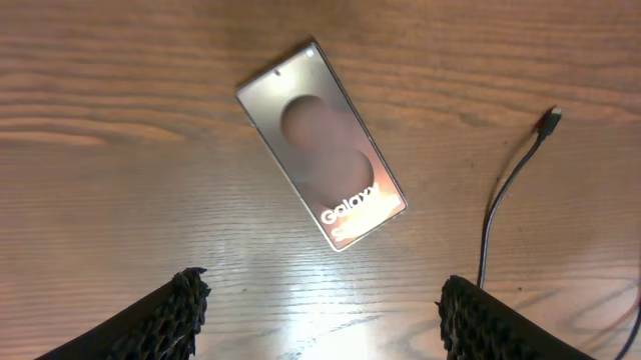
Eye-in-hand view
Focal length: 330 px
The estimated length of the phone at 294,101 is sixteen centimetres.
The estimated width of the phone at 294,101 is eight centimetres.
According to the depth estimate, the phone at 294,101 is twenty-six centimetres from the camera.
